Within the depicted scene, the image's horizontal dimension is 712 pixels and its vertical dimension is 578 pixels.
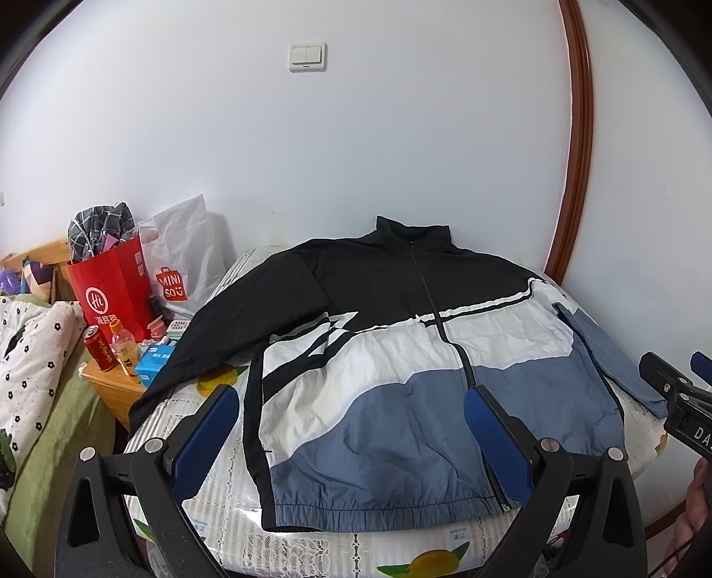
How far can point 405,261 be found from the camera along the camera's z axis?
660mm

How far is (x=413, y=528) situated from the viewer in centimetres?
17.6

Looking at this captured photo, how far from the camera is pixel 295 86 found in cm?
52.6

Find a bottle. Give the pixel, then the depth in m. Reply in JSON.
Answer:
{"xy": [124, 347], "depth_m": 0.433}

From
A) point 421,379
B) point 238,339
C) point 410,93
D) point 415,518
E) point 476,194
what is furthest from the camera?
point 476,194

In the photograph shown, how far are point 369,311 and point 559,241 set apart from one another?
2.306 ft

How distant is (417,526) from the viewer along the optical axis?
17.4 centimetres

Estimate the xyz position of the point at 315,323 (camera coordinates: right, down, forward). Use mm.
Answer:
(-62, 54, 422)

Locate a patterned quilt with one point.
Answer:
[30,356]

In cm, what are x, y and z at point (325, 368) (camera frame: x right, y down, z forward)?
(-4.0, 10.4, 34.7)

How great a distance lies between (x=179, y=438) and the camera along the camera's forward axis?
0.209 ft

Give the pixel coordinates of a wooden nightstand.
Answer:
(111, 383)

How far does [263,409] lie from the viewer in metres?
0.27

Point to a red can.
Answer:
(100, 347)

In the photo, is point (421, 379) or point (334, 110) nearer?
point (421, 379)

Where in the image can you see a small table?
(311, 547)

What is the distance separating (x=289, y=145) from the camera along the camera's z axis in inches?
23.64

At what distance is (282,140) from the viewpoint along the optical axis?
59.4 cm

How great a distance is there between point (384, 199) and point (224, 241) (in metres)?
0.45

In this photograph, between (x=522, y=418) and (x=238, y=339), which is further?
(x=238, y=339)

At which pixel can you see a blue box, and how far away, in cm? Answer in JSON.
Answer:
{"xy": [155, 360], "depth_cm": 46.9}

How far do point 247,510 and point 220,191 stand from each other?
0.71 meters

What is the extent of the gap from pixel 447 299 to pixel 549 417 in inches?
12.45
